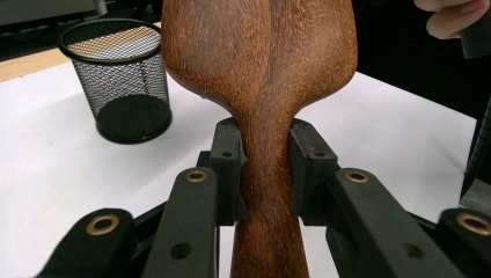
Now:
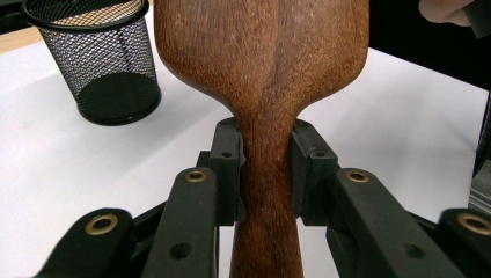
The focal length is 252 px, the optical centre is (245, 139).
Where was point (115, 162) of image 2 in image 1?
[129, 178]
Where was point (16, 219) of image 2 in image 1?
[41, 228]
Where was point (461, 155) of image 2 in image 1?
[450, 177]
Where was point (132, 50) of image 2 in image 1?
[148, 78]
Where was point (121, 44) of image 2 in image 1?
[141, 74]
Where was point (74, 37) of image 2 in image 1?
[102, 68]
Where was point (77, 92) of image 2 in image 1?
[97, 112]
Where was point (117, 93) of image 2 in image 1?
[134, 115]
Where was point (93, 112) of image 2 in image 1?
[110, 132]
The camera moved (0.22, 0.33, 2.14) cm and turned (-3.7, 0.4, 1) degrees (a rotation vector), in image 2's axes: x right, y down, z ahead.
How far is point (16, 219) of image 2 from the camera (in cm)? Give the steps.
Match in image 1: (41, 228)
Lens distortion: small
With the camera's turn undone = (41, 228) rotated by (3.7, -0.4, -1) degrees = (44, 214)
Parallax in x = 44 − 16 = 28 px
Pixels from centre = 44 − 245 = -201 px
Depth = (focal length × move right − pixels from centre × move ahead) / parallax = (252 × 0.22 − (-201) × 2.14) / 28 = (55.44 − (-430.14)) / 28 = 485.58 / 28 = 17.3 cm
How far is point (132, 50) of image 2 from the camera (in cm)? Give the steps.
Match in image 1: (148, 78)
Lens distortion: small
With the camera's turn undone = (148, 78) rotated by (3.7, -0.4, -1) degrees = (143, 62)
Parallax in y = 62 − 50 = 12 px
Pixels from centre = 62 − 139 = -77 px
Depth = (focal length × move down − pixels from centre × move ahead) / parallax = (252 × 0.33 − (-77) × 2.14) / 12 = (83.16 − (-164.78)) / 12 = 247.94 / 12 = 20.7 cm
